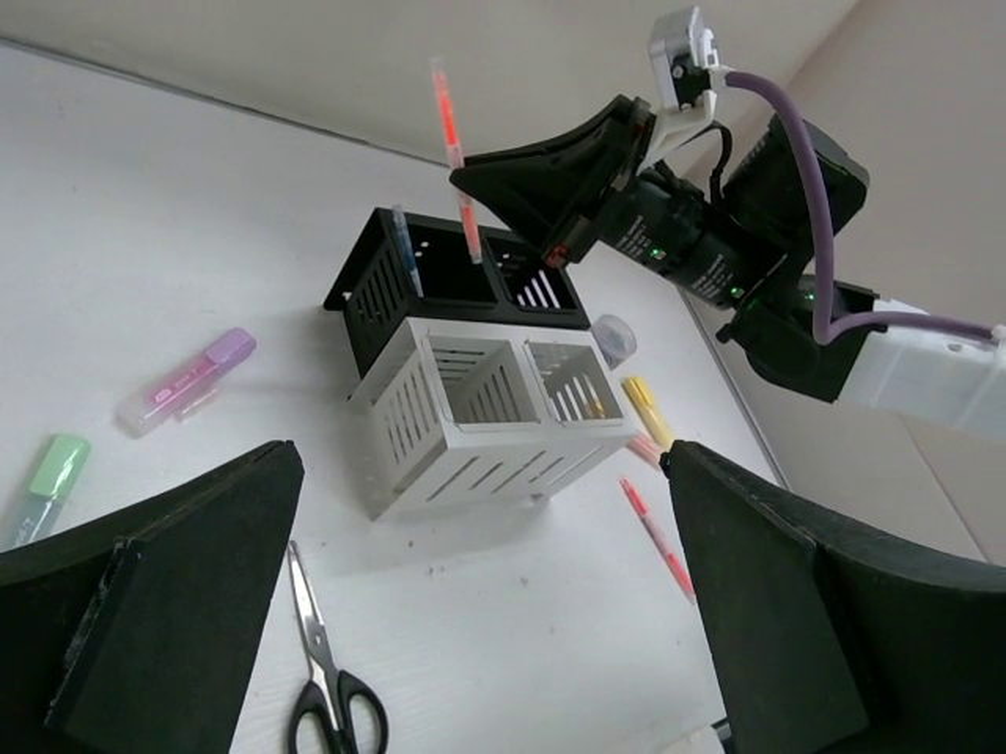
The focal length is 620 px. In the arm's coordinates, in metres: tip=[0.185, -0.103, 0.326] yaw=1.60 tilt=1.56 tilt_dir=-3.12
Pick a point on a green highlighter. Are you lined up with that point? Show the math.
Green highlighter: at (68, 451)
Going straight down, the gripper lands at: (220, 701)
Offset right in the picture ≈ -0.128 m
Offset up in the picture ≈ 0.126 m
Picture right, in the arm's axes = (cos(yaw), sin(yaw)) = (cos(1.60), sin(1.60)) = (-0.029, 1.000)
Picture up, in the arm's axes = (-sin(yaw), cos(yaw)) = (-1.000, -0.029)
Move = offset right × picture right + offset up × picture up = -0.128 × (-0.029, 1.000) + 0.126 × (-1.000, -0.029) = (-0.122, -0.132) m
New position = tip + move = (0.185, -0.103) + (-0.122, -0.132) = (0.063, -0.235) m
Length of the move = √((-0.122)² + (-0.132)²) = 0.180 m
Lined up (within 0.02 m)? 0.180 ≥ 0.02, so no
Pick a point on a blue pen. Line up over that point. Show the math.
Blue pen: at (396, 211)
Going straight down, the gripper lands at: (220, 701)
Offset right in the picture ≈ 0.017 m
Offset up in the picture ≈ 0.326 m
Picture right, in the arm's axes = (cos(yaw), sin(yaw)) = (cos(1.60), sin(1.60)) = (-0.029, 1.000)
Picture up, in the arm's axes = (-sin(yaw), cos(yaw)) = (-1.000, -0.029)
Move = offset right × picture right + offset up × picture up = 0.017 × (-0.029, 1.000) + 0.326 × (-1.000, -0.029) = (-0.326, 0.008) m
New position = tip + move = (0.185, -0.103) + (-0.326, 0.008) = (-0.141, -0.095) m
Length of the move = √((-0.326)² + 0.008²) = 0.326 m
Already lined up (within 0.02 m)? 0.326 ≥ 0.02, so no
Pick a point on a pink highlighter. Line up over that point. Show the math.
Pink highlighter: at (176, 393)
Going straight down, the gripper lands at: (220, 701)
Offset right in the picture ≈ -0.084 m
Offset up in the picture ≈ 0.192 m
Picture right, in the arm's axes = (cos(yaw), sin(yaw)) = (cos(1.60), sin(1.60)) = (-0.029, 1.000)
Picture up, in the arm's axes = (-sin(yaw), cos(yaw)) = (-1.000, -0.029)
Move = offset right × picture right + offset up × picture up = -0.084 × (-0.029, 1.000) + 0.192 × (-1.000, -0.029) = (-0.190, -0.090) m
New position = tip + move = (0.185, -0.103) + (-0.190, -0.090) = (-0.005, -0.193) m
Length of the move = √((-0.190)² + (-0.090)²) = 0.210 m
Already lined up (within 0.02 m)? 0.210 ≥ 0.02, so no
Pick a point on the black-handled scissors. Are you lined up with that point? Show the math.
Black-handled scissors: at (330, 690)
Going straight down, the gripper lands at: (220, 701)
Offset right in the picture ≈ 0.065 m
Offset up in the picture ≈ 0.013 m
Picture right, in the arm's axes = (cos(yaw), sin(yaw)) = (cos(1.60), sin(1.60)) = (-0.029, 1.000)
Picture up, in the arm's axes = (-sin(yaw), cos(yaw)) = (-1.000, -0.029)
Move = offset right × picture right + offset up × picture up = 0.065 × (-0.029, 1.000) + 0.013 × (-1.000, -0.029) = (-0.015, 0.065) m
New position = tip + move = (0.185, -0.103) + (-0.015, 0.065) = (0.170, -0.038) m
Length of the move = √((-0.015)² + 0.065²) = 0.067 m
Lined up (within 0.02 m)? 0.067 ≥ 0.02, so no
